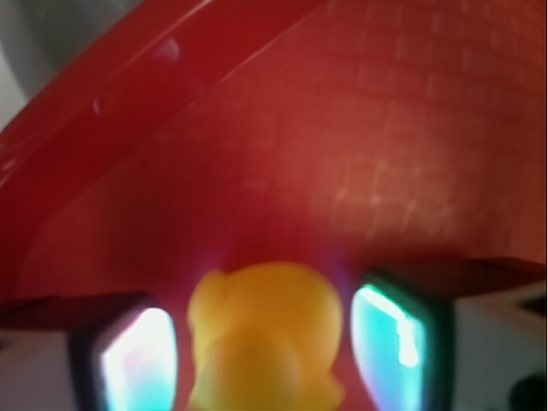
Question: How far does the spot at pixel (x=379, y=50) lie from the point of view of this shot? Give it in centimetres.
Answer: 6.6 centimeters

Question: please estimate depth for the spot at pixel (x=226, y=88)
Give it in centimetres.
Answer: 6.9 centimeters

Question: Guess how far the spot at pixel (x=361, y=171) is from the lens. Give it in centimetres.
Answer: 6.7 centimeters

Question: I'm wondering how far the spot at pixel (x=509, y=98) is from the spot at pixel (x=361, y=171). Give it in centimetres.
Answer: 4.2 centimeters

